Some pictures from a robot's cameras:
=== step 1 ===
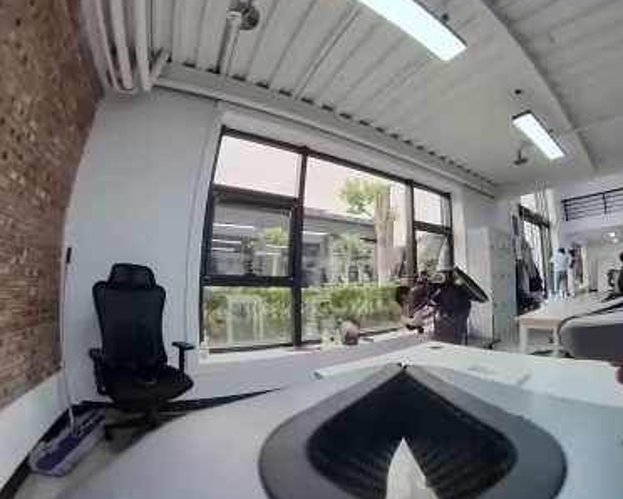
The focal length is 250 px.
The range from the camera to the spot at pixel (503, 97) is 1.79 metres.
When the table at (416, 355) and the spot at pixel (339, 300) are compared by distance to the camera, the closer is the table at (416, 355).
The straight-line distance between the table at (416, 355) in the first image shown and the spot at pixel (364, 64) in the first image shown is 2.25 metres.
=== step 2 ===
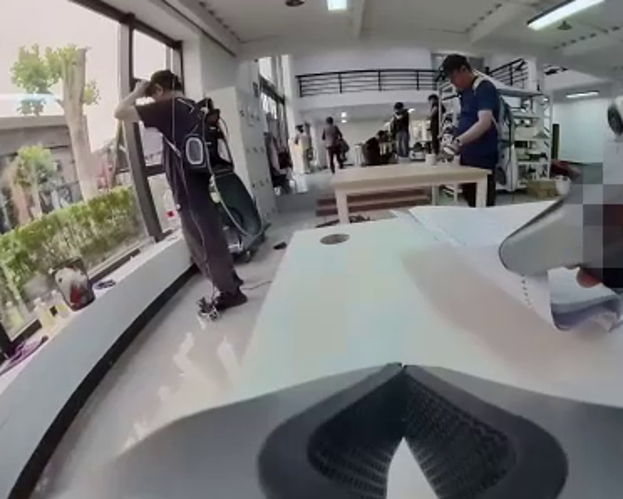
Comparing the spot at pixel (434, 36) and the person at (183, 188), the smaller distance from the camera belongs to the person at (183, 188).
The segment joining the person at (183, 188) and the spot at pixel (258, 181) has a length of 1.96 metres.
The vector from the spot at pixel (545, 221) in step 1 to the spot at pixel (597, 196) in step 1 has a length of 1.23 metres.
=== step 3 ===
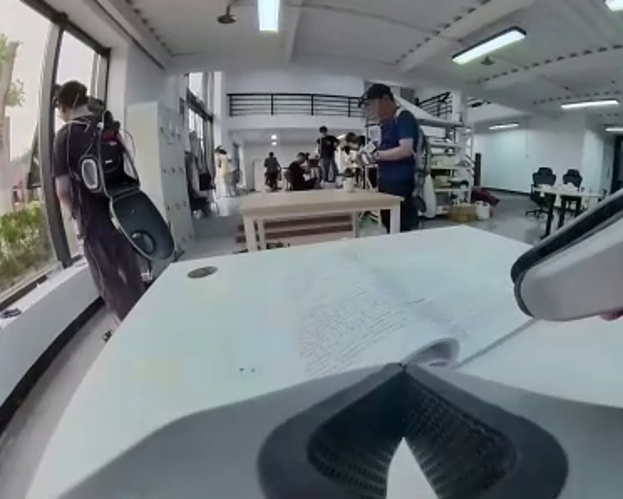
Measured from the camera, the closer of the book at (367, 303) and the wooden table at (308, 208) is the book.
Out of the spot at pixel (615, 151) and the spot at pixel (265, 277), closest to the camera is the spot at pixel (265, 277).
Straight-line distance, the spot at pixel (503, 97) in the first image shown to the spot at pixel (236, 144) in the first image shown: 2.82 metres.
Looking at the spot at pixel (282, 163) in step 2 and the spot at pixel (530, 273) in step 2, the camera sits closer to the spot at pixel (530, 273) in step 2.
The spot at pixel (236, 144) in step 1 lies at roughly 2.65 metres from the camera.
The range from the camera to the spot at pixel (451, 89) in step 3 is 3.86 metres.
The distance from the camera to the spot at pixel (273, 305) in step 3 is 0.36 metres.
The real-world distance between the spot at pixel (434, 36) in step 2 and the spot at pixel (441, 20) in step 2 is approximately 0.39 metres.
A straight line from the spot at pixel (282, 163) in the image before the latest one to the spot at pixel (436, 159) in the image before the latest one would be 3.66 metres long.
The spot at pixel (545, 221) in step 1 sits 3.74 metres from the camera.
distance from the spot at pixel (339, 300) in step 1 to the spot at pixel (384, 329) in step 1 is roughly 0.78 metres
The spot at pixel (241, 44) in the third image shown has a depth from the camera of 3.29 metres.
